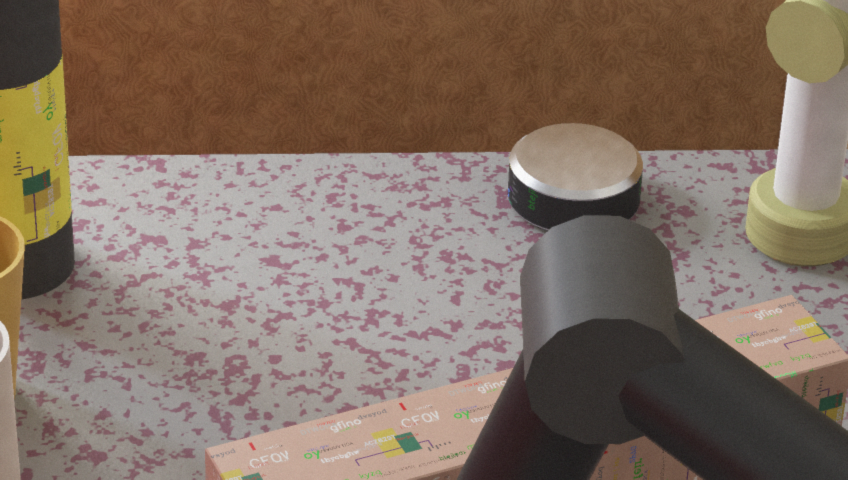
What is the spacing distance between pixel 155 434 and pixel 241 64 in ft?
1.50

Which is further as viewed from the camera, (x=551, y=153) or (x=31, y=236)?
(x=551, y=153)

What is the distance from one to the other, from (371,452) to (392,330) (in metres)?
0.38

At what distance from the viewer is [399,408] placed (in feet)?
4.05

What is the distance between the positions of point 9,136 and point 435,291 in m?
0.28

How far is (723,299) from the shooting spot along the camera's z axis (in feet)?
5.31

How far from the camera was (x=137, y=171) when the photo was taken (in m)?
1.71

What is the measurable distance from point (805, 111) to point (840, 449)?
715 mm

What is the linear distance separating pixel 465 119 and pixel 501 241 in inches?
11.07

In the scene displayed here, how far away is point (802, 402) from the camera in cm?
92.0

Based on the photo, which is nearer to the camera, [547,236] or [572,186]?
[547,236]

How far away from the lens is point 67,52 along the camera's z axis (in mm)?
1876

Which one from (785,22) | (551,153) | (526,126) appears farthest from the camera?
(526,126)

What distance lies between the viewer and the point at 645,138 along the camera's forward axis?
6.385 feet

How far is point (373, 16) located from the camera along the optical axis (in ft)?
6.14

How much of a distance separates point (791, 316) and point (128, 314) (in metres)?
0.46

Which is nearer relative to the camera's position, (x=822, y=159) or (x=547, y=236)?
(x=547, y=236)

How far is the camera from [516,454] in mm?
961

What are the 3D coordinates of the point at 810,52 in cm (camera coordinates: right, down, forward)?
(22.9, -11.1, 156.4)

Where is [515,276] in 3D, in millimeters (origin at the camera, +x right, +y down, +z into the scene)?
(56, 23, 1631)

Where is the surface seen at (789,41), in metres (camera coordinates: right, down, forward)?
(0.217, -0.118, 1.570)

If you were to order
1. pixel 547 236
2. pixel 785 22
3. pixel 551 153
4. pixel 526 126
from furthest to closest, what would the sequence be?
pixel 526 126 → pixel 551 153 → pixel 785 22 → pixel 547 236

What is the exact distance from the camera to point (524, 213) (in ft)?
5.49
